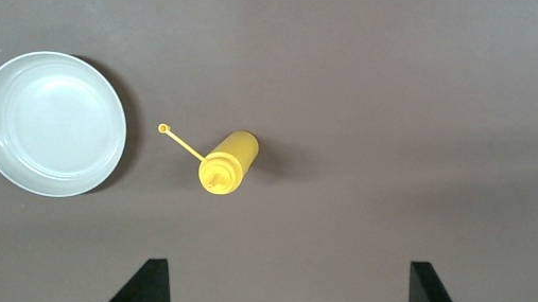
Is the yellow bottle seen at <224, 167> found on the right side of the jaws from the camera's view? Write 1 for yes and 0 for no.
0
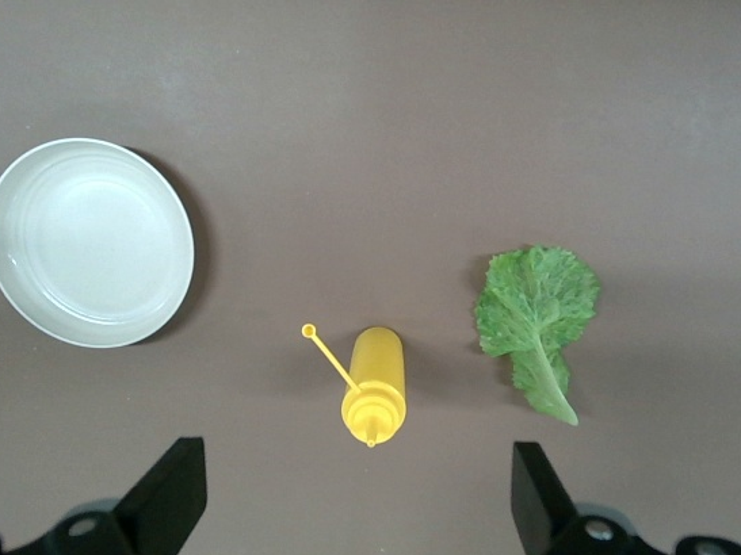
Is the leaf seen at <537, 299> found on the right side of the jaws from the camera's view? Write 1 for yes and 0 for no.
1
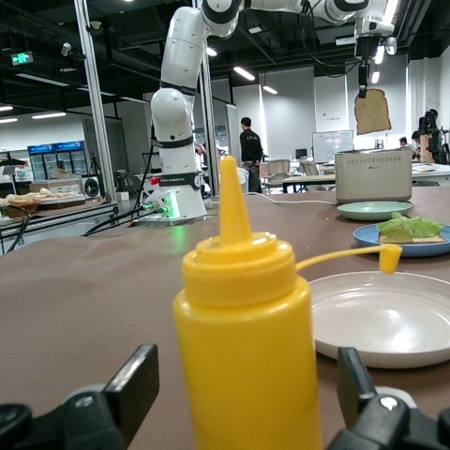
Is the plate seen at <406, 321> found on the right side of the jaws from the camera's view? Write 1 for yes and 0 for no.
1
